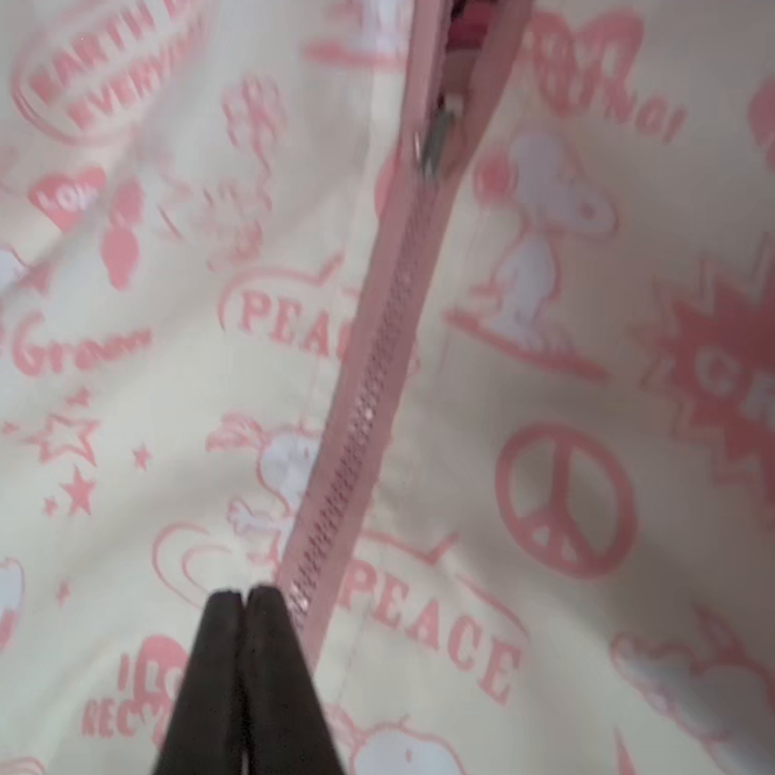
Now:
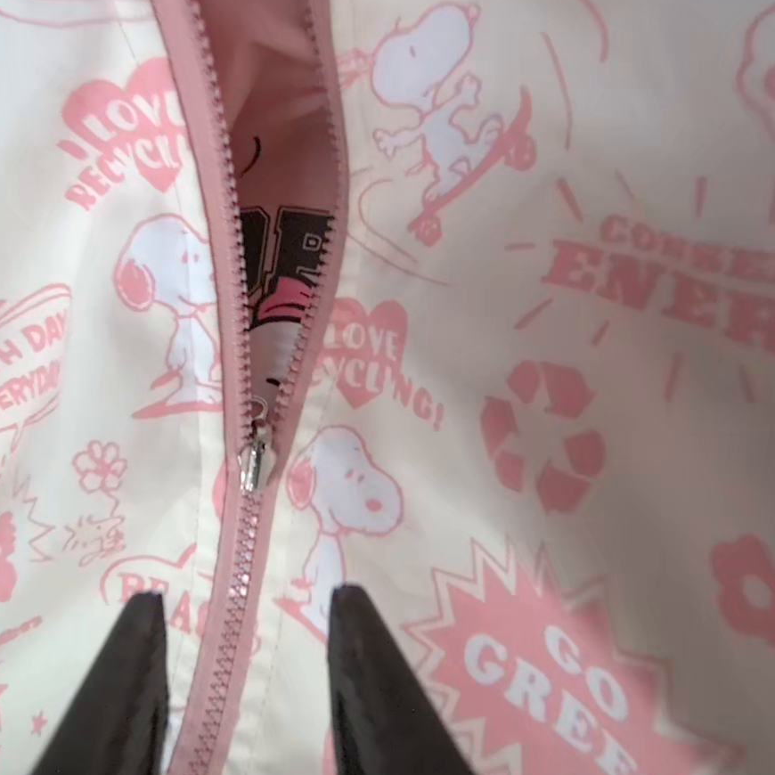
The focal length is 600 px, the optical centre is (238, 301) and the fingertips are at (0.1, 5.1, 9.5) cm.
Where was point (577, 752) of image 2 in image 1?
out of view
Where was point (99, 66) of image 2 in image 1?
out of view
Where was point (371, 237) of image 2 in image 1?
out of view
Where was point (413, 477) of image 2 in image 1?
[629, 194]
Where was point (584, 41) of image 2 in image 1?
out of view
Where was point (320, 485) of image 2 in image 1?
[523, 180]
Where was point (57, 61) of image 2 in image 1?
out of view
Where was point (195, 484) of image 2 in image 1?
[357, 170]
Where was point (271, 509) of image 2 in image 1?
[448, 207]
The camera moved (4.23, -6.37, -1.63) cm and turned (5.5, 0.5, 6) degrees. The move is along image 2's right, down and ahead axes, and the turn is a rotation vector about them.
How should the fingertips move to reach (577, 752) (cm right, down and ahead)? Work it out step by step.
Match in image 1: out of view, so can't triangulate
Depth by eye ≈ 12.3 cm
Right of the camera ≈ 7.0 cm
Down from the camera ≈ 8.7 cm
From the fingertips = (right, down, depth) − fingertips = (7.0, 8.7, 12.3) − (0.1, 5.1, 9.5) = (6.9, 3.6, 2.8) cm
Would the fingertips close on that exact spot? no
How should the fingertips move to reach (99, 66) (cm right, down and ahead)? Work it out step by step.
Match in image 1: out of view, so can't triangulate
Depth by eye ≈ 11.3 cm
Right of the camera ≈ -2.6 cm
Down from the camera ≈ -4.1 cm
From the fingertips = (right, down, depth) − fingertips = (-2.6, -4.1, 11.3) − (0.1, 5.1, 9.5) = (-2.7, -9.2, 1.8) cm
Would the fingertips close on that exact spot? no
